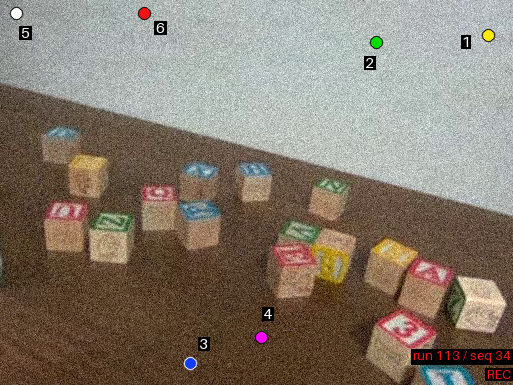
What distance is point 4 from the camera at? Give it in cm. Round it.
About 36 cm
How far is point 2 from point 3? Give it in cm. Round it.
About 41 cm
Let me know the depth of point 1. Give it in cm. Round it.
About 53 cm
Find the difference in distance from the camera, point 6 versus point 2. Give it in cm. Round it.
About 9 cm
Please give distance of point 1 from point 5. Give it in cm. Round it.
About 62 cm
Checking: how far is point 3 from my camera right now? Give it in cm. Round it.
About 33 cm
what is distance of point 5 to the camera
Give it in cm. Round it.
About 73 cm
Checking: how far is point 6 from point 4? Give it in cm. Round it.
About 47 cm
